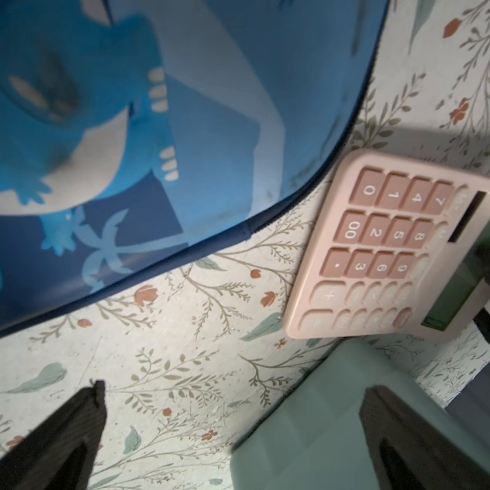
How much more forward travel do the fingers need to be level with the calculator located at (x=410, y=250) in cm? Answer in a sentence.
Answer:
Counting only the direction the gripper points, the calculator located at (x=410, y=250) is ahead of the jaw tips by 8.3 cm.
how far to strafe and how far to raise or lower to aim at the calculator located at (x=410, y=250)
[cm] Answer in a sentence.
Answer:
You point straight at the calculator located at (x=410, y=250) after moving 10.9 cm to the right and 1.0 cm up.
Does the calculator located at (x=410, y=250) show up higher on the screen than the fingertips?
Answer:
Yes.
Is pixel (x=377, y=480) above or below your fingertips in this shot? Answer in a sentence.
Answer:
Pixel (x=377, y=480) appears below the fingertips in the shot.
